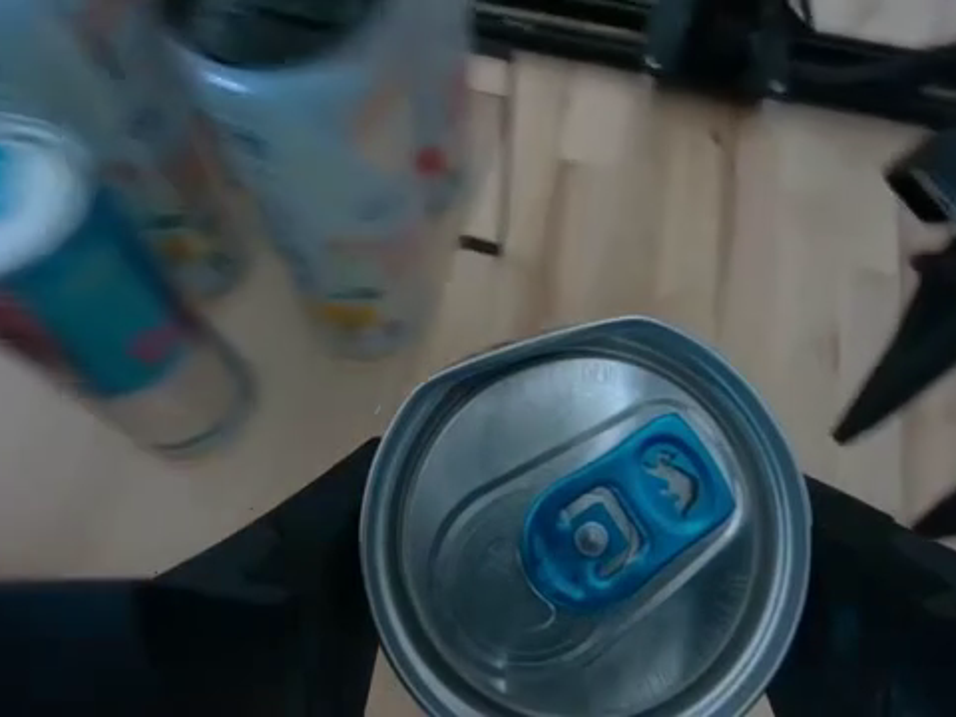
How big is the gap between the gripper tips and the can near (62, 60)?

I'd put it at 18 centimetres.

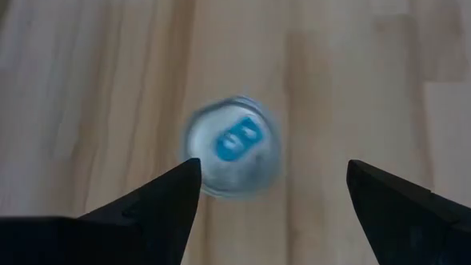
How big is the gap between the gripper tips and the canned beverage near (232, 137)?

I'd put it at 3 centimetres.

